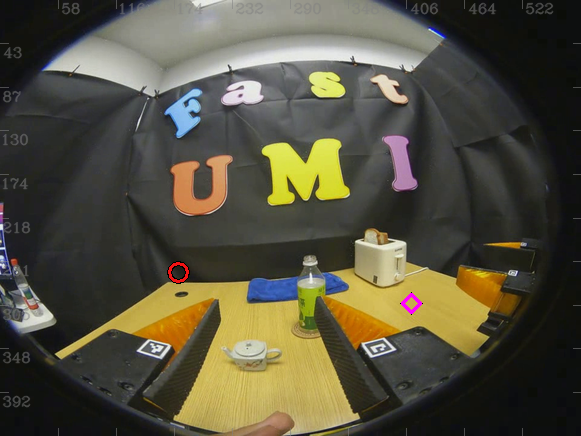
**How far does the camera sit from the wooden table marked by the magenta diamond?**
40.7 cm

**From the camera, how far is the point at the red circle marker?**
75.1 cm

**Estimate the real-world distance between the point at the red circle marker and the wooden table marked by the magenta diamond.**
91.9 cm

